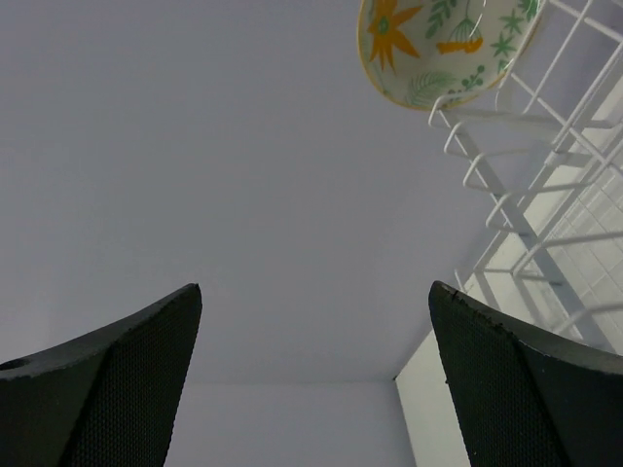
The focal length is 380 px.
In this picture, how far from the camera is the leaf-print bowl at (443, 44), in cm?
Answer: It's roughly 30.1 centimetres from the lens.
Pixel (128, 368) to the leaf-print bowl at (443, 44), how far, in cm?
Answer: Just about 31.5 centimetres.
Pixel (438, 175) or pixel (81, 130), which one's closer?
Answer: Pixel (81, 130) is the nearer one.
Determine the distance from pixel (495, 16) to pixel (400, 121). Give it in cm.
Answer: Around 21.7 centimetres, point to point.
Which one is closer to the lens, pixel (128, 368) or pixel (89, 82), in this image?
Answer: That's pixel (128, 368).
